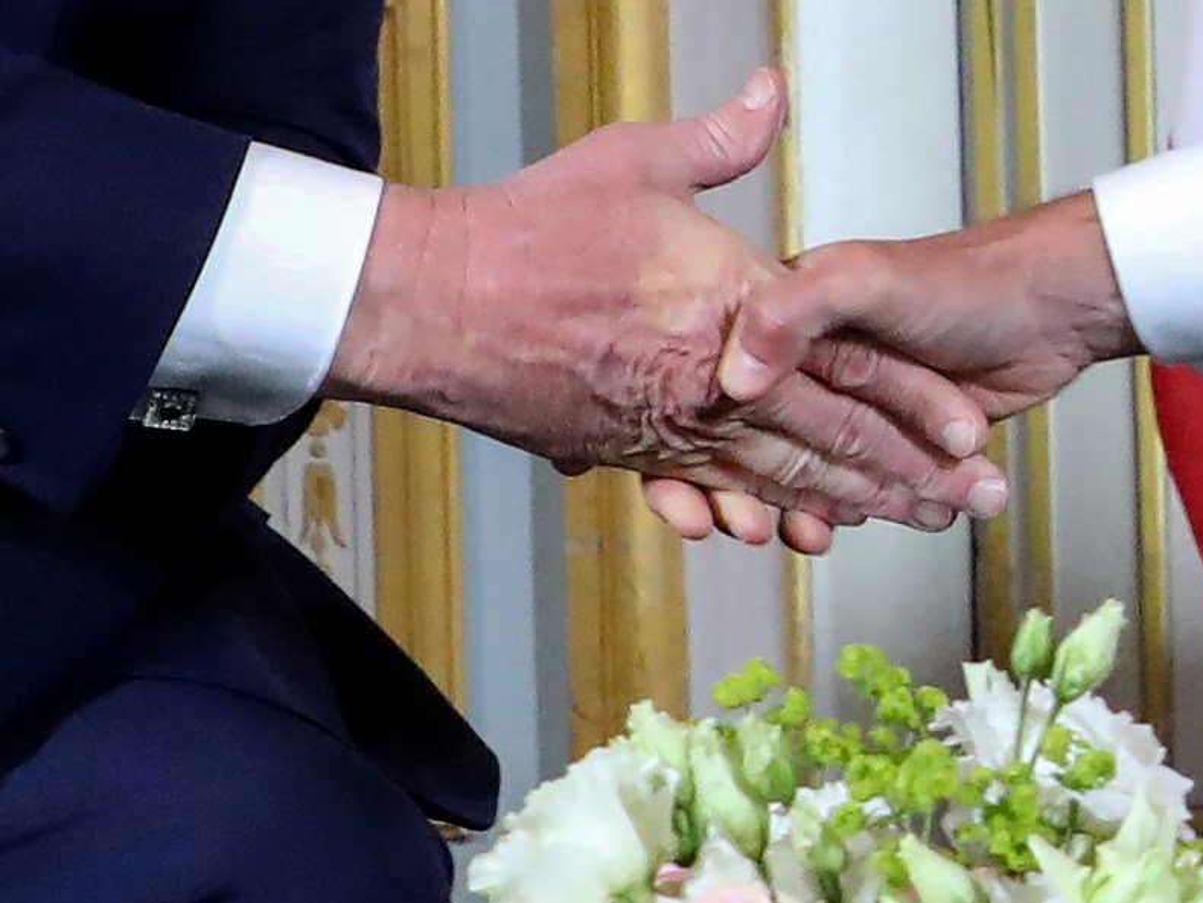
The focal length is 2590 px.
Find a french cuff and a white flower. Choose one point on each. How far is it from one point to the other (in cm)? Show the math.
French cuff: at (268, 293), depth ≈ 75.8 cm
White flower: at (1084, 724), depth ≈ 77.2 cm
Difference across the image ≈ 27.2 cm
Depth difference = 77.2 − 75.8 = 1.4 cm
Distance = √(difference across the image² + depth difference²) = √(27.2² + 1.4²) = 27.2 cm
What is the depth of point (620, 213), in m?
0.845
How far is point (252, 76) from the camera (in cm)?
88.8
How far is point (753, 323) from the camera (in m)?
0.854
